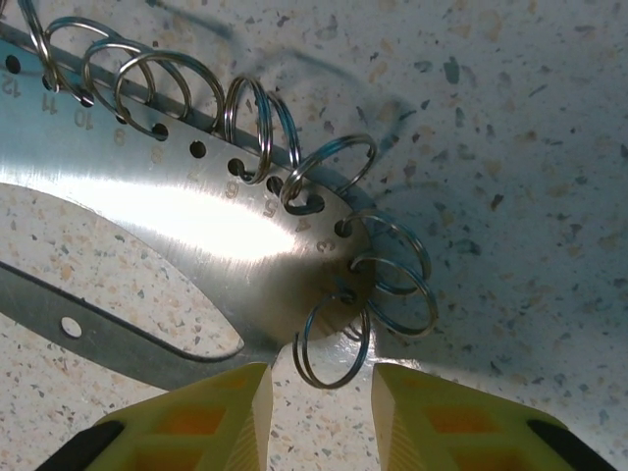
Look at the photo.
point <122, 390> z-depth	12.3 centimetres
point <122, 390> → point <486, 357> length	11.0 centimetres
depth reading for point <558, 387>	9.4 centimetres
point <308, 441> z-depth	11.4 centimetres
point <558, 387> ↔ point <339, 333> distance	5.6 centimetres
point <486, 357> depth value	9.6 centimetres
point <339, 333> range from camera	10.1 centimetres
